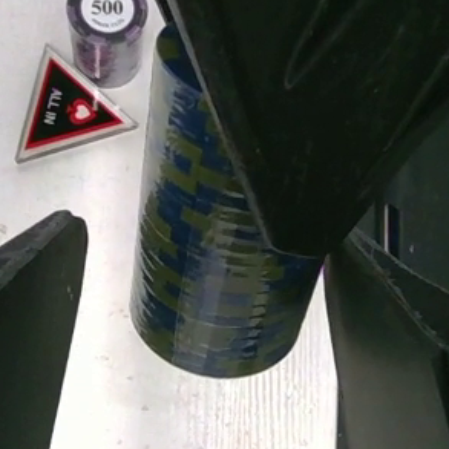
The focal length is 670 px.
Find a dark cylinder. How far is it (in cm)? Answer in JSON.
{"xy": [219, 288], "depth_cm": 12.2}
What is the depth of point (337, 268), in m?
0.124
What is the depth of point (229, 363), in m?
0.134
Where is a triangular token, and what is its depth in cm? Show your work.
Location: (75, 117)
Edge pixels: (28, 160), (93, 85)
Size in pixels = sqrt((93 - 28)**2 + (160 - 85)**2) = 99 px
True size ~ 5.6 cm
Distance = focal length * true size / size in pixels = 670 * 5.6 / 99 = 37.9 cm
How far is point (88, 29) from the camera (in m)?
0.325
